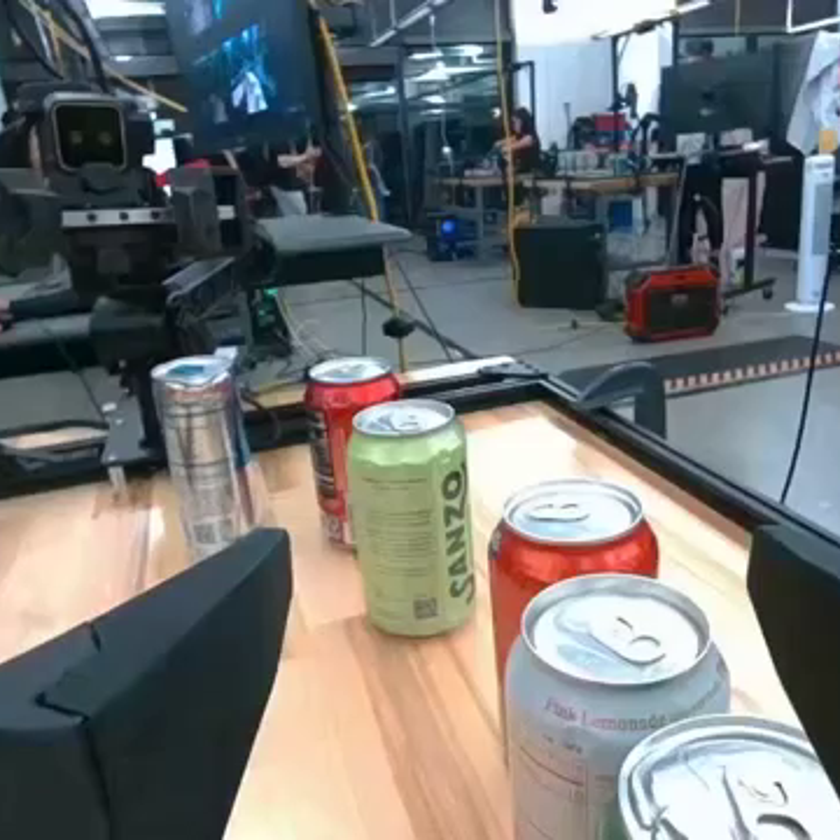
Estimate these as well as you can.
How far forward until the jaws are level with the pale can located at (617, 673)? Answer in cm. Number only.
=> 6.6
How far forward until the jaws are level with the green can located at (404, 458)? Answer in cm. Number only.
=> 25.6
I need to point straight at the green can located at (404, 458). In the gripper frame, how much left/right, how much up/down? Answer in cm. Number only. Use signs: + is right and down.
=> [-3.8, 9.4]
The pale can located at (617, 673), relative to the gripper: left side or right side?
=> right
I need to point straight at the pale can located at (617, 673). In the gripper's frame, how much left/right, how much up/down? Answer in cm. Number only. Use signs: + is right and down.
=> [3.1, 7.4]
